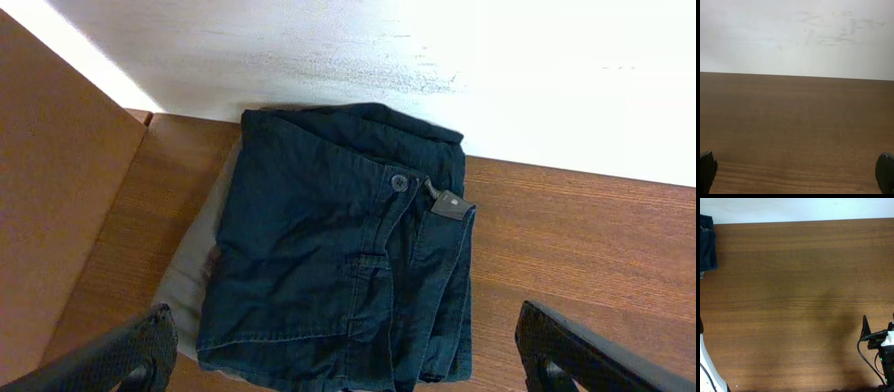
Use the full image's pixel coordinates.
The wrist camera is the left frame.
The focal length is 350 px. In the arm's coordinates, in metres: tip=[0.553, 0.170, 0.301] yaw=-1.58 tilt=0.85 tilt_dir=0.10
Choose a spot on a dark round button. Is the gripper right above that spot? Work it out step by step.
Dark round button: pixel (399, 182)
Spot straight below the gripper: (379, 333)
Gap right in the picture ≈ 0.023 m
Gap up in the picture ≈ 0.139 m
Picture right, in the arm's axes = (cos(yaw), sin(yaw)) = (cos(-1.58), sin(-1.58)) = (-0.009, -1.000)
Picture up, in the arm's axes = (-sin(yaw), cos(yaw)) = (1.000, -0.009)
Move = gap right × picture right + gap up × picture up = 0.023 × (-0.009, -1.000) + 0.139 × (1.000, -0.009) = (0.139, -0.024) m
Target = tip + move = (0.553, 0.170) + (0.139, -0.024) = (0.692, 0.146) m
Length of the move = √(0.139² + (-0.024)²) = 0.141 m
Lined up (within 0.02 m)? 0.141 ≥ 0.02, so no
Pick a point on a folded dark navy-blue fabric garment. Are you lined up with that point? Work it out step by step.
Folded dark navy-blue fabric garment: pixel (338, 261)
Spot straight below the gripper: (379, 333)
Gap right in the picture ≈ -0.039 m
Gap up in the picture ≈ 0.065 m
Picture right, in the arm's axes = (cos(yaw), sin(yaw)) = (cos(-1.58), sin(-1.58)) = (-0.009, -1.000)
Picture up, in the arm's axes = (-sin(yaw), cos(yaw)) = (1.000, -0.009)
Move = gap right × picture right + gap up × picture up = -0.039 × (-0.009, -1.000) + 0.065 × (1.000, -0.009) = (0.065, 0.038) m
Target = tip + move = (0.553, 0.170) + (0.065, 0.038) = (0.618, 0.208) m
Length of the move = √(0.065² + 0.038²) = 0.075 m
Lined up (within 0.02 m)? 0.075 ≥ 0.02, so no
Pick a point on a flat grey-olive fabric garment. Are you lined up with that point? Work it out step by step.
Flat grey-olive fabric garment: pixel (191, 289)
Spot straight below the gripper: (379, 333)
Gap right in the picture ≈ -0.202 m
Gap up in the picture ≈ 0.043 m
Picture right, in the arm's axes = (cos(yaw), sin(yaw)) = (cos(-1.58), sin(-1.58)) = (-0.009, -1.000)
Picture up, in the arm's axes = (-sin(yaw), cos(yaw)) = (1.000, -0.009)
Move = gap right × picture right + gap up × picture up = -0.202 × (-0.009, -1.000) + 0.043 × (1.000, -0.009) = (0.045, 0.202) m
Target = tip + move = (0.553, 0.170) + (0.045, 0.202) = (0.598, 0.372) m
Length of the move = √(0.045² + 0.202²) = 0.207 m
Lined up (within 0.02 m)? 0.207 ≥ 0.02, so no
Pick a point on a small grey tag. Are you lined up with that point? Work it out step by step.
Small grey tag: pixel (446, 205)
Spot straight below the gripper: (379, 333)
Gap right in the picture ≈ 0.065 m
Gap up in the picture ≈ 0.114 m
Picture right, in the arm's axes = (cos(yaw), sin(yaw)) = (cos(-1.58), sin(-1.58)) = (-0.009, -1.000)
Picture up, in the arm's axes = (-sin(yaw), cos(yaw)) = (1.000, -0.009)
Move = gap right × picture right + gap up × picture up = 0.065 × (-0.009, -1.000) + 0.114 × (1.000, -0.009) = (0.113, -0.066) m
Target = tip + move = (0.553, 0.170) + (0.113, -0.066) = (0.666, 0.104) m
Length of the move = √(0.113² + (-0.066)²) = 0.131 m
Lined up (within 0.02 m)? 0.131 ≥ 0.02, so no
